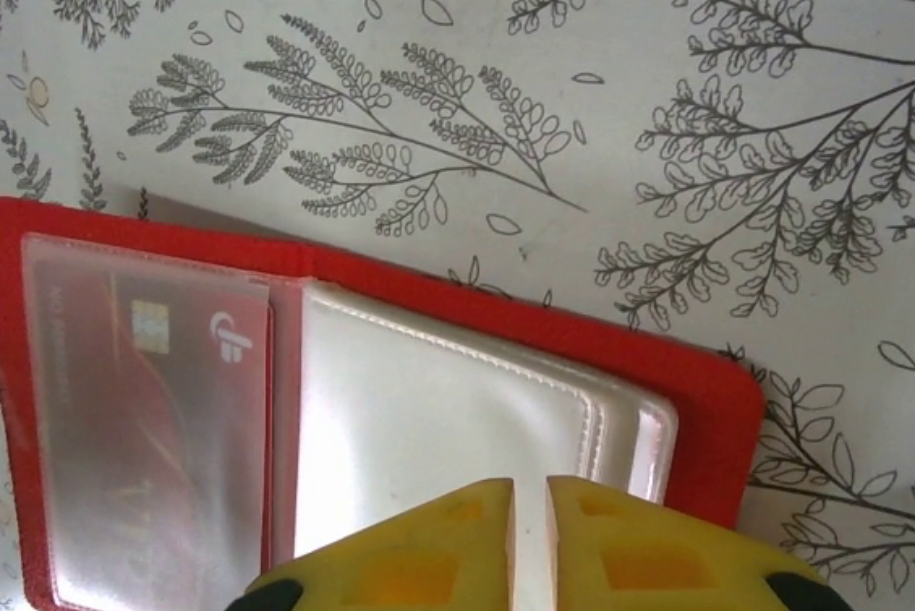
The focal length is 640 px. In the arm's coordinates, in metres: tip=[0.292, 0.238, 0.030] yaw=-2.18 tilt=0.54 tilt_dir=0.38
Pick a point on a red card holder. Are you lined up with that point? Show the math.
Red card holder: pixel (718, 401)
Spot straight below the gripper: (558, 478)
Gap right in the picture ~ 0.024 m
Gap up in the picture ~ 0.016 m
Picture right, in the arm's axes = (cos(yaw), sin(yaw)) = (cos(-2.18), sin(-2.18)) = (-0.572, -0.820)
Picture up, in the arm's axes = (-sin(yaw), cos(yaw)) = (0.820, -0.572)
Move = gap right * picture right + gap up * picture up = 0.024 * (-0.572, -0.820) + 0.016 * (0.820, -0.572) = (-0.001, -0.029) m
New position = tip + move = (0.292, 0.238) + (-0.001, -0.029) = (0.291, 0.209) m
Length of the move = sqrt((-0.001)**2 + (-0.029)**2) = 0.029 m
Lined up (within 0.02 m)? 0.029 >= 0.02, so no
